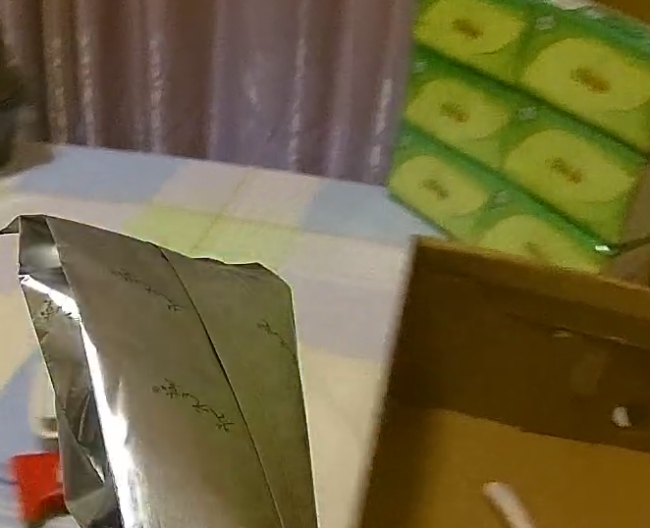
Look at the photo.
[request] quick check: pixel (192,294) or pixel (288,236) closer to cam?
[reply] The closer one is pixel (192,294).
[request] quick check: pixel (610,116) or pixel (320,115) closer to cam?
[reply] The closer one is pixel (610,116).
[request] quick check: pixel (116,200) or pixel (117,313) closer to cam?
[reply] The closer one is pixel (117,313).
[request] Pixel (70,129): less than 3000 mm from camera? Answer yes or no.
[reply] Yes.
